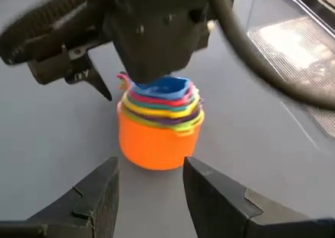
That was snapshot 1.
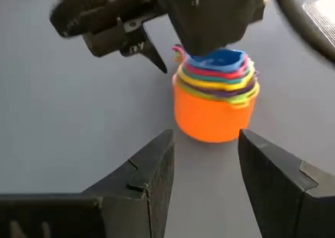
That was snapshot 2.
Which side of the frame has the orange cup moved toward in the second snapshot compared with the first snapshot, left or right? right
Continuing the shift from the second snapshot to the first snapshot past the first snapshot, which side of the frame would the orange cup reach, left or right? left
